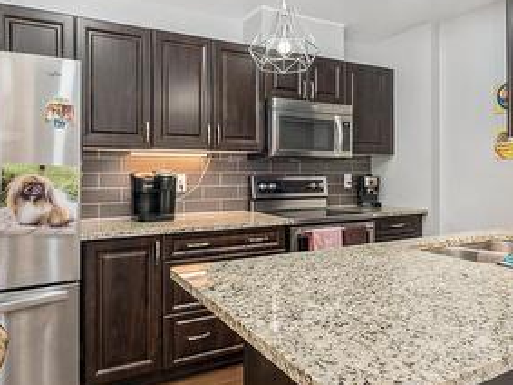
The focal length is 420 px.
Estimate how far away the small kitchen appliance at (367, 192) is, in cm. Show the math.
Opposite edges: (368, 173), (368, 207)
Real size ≈ 31.5 cm
Size in pixels = 207 - 173 = 34 px
Distance from the camera = focal length · real size / size in pixels = 420 · 31.5 / 34 = 389.1 cm
